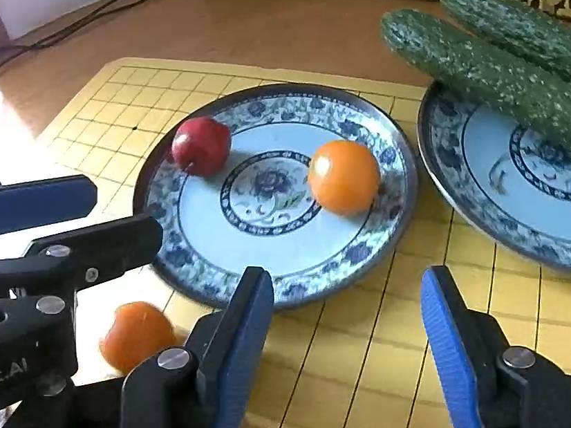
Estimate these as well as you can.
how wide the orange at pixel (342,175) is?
3.3 cm.
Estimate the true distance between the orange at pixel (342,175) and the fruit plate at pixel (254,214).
5.3 cm.
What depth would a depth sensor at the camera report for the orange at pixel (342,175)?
19.0 cm.
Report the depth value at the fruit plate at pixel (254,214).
20.9 cm.
